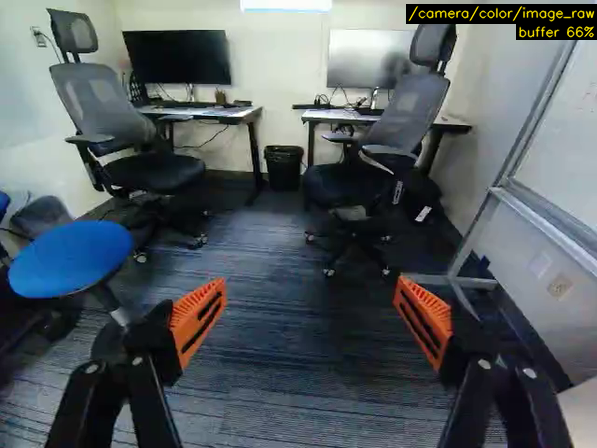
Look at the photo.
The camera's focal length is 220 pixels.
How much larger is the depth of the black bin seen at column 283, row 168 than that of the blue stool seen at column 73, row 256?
Close to 150 cm.

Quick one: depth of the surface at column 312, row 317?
About 114 cm from the camera.

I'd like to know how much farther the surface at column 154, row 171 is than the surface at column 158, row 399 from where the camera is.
About 121 cm further away.

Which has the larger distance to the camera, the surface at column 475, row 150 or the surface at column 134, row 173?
The surface at column 475, row 150 lies farther out.

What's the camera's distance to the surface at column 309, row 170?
Looks like 136 cm.

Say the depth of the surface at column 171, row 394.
85 cm or so.

